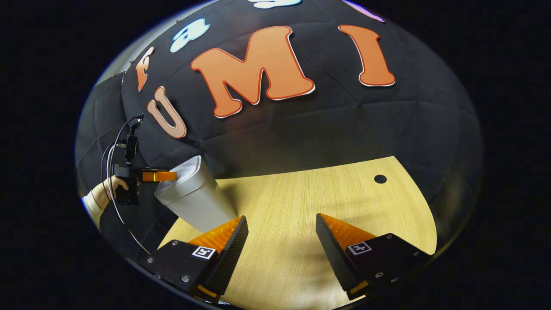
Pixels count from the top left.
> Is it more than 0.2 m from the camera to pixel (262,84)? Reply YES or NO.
YES
